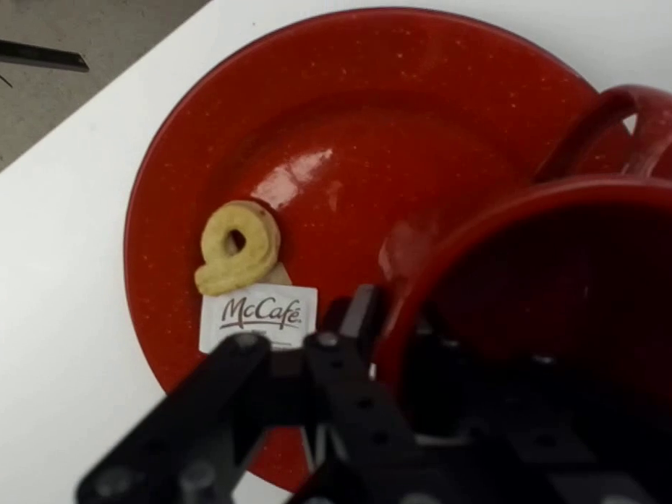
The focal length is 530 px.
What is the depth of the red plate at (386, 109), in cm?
25.5
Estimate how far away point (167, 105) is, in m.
0.28
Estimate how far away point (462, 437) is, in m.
0.10
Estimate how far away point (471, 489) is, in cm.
8.6
